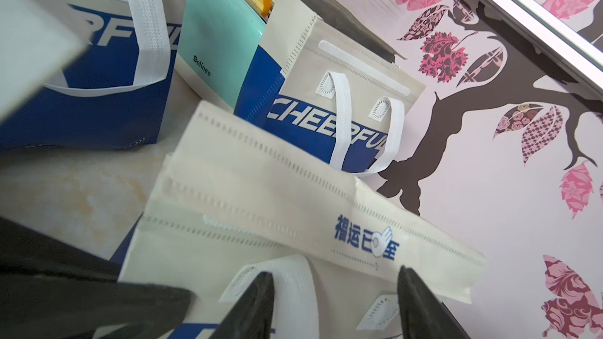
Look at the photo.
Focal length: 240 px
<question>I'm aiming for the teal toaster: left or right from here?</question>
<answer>Left</answer>
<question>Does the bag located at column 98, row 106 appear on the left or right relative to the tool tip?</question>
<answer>Left</answer>
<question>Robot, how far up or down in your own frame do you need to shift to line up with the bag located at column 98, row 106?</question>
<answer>0.003 metres up</answer>
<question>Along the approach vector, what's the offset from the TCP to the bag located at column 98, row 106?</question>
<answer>0.192 metres</answer>
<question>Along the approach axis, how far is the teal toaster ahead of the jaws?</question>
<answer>0.371 metres</answer>
